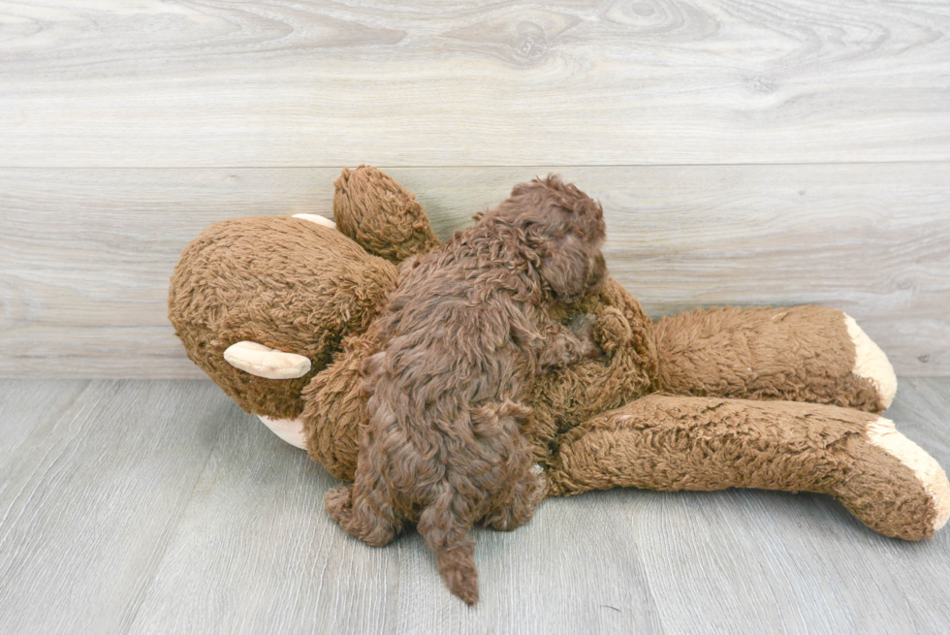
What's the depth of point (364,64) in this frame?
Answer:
about 78.4 cm
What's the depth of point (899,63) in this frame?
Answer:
about 79.3 cm
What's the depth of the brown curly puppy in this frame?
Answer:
about 64.6 cm
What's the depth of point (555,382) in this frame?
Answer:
about 73.7 cm
